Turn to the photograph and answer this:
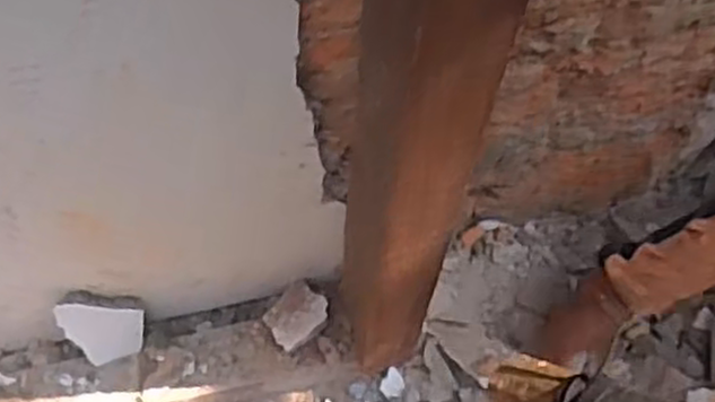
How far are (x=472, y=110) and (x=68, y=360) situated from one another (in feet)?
2.605

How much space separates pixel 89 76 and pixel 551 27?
18.31 inches

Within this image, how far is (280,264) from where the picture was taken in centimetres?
125.6

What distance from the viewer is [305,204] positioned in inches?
43.17

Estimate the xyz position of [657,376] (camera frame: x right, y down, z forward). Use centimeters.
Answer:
(41.2, 24.2, 122.0)

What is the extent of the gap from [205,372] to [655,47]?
2.383 feet

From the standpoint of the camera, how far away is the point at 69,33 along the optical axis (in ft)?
2.398

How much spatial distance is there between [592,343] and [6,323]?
791mm

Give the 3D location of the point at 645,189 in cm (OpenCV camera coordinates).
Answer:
(42.3, -1.7, 131.4)

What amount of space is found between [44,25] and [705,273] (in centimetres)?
79.3

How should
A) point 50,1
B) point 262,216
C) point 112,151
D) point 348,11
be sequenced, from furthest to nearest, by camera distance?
1. point 262,216
2. point 112,151
3. point 348,11
4. point 50,1

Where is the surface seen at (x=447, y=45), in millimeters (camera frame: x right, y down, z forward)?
(61, -106, 606)

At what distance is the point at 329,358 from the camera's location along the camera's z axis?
1.240m

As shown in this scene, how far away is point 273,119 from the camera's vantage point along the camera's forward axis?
0.892m

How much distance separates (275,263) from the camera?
4.079 ft

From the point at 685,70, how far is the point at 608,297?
294 mm

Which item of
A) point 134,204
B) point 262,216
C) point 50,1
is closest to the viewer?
point 50,1

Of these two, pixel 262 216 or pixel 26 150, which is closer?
pixel 26 150

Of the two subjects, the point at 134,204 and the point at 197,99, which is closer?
the point at 197,99

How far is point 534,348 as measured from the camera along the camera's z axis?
1.252 metres

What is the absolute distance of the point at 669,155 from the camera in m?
1.245

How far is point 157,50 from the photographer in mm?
773

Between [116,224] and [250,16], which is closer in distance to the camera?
[250,16]
